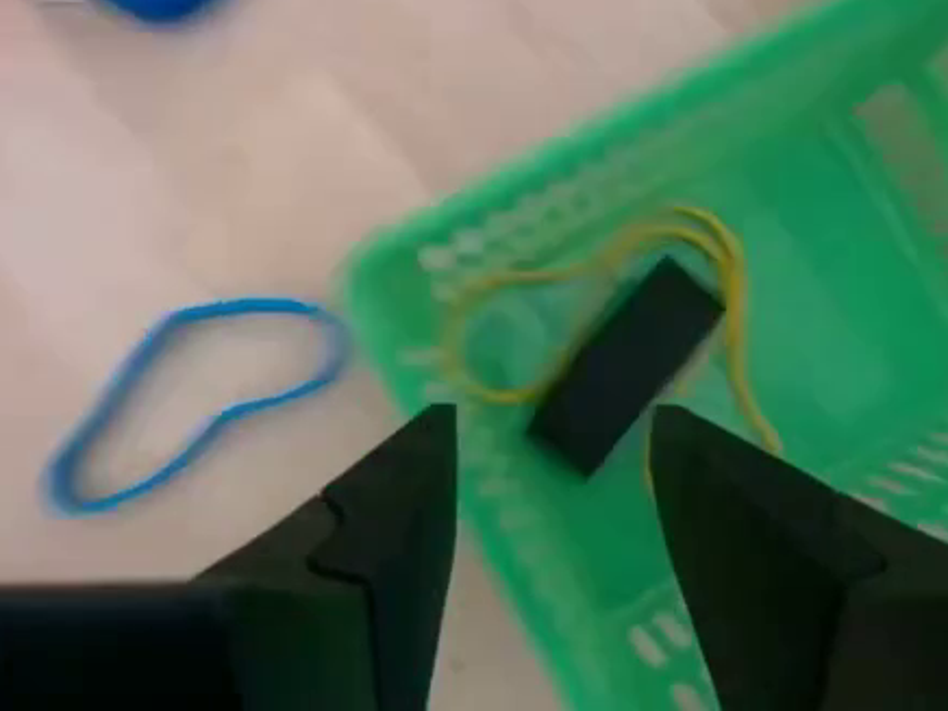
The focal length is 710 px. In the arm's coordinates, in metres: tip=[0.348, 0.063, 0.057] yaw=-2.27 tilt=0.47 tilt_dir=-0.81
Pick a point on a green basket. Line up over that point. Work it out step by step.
Green basket: at (936, 211)
Going straight down, the gripper lands at: (524, 421)
Error right in the picture ≈ 0.108 m
Error up in the picture ≈ 0.054 m
Picture right, in the arm's axes = (cos(yaw), sin(yaw)) = (cos(-2.27), sin(-2.27)) = (-0.644, -0.765)
Picture up, in the arm's axes = (-sin(yaw), cos(yaw)) = (0.765, -0.644)
Move = error right × picture right + error up × picture up = 0.108 × (-0.644, -0.765) + 0.054 × (0.765, -0.644) = (-0.028, -0.117) m
Target = tip + move = (0.348, 0.063) + (-0.028, -0.117) = (0.320, -0.054) m
Distance to move = √((-0.028)² + (-0.117)²) = 0.120 m
Already lined up (within 0.02 m)? 0.120 ≥ 0.02, so no
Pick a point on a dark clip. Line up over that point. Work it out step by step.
Dark clip: at (625, 362)
Going straight down, the gripper lands at: (524, 421)
Error right in the picture ≈ 0.024 m
Error up in the picture ≈ 0.015 m
Picture right, in the arm's axes = (cos(yaw), sin(yaw)) = (cos(-2.27), sin(-2.27)) = (-0.644, -0.765)
Picture up, in the arm's axes = (-sin(yaw), cos(yaw)) = (0.765, -0.644)
Move = error right × picture right + error up × picture up = 0.024 × (-0.644, -0.765) + 0.015 × (0.765, -0.644) = (-0.004, -0.028) m
Target = tip + move = (0.348, 0.063) + (-0.004, -0.028) = (0.344, 0.035) m
Distance to move = √((-0.004)² + (-0.028)²) = 0.028 m
Already lined up (within 0.02 m)? 0.028 ≥ 0.02, so no
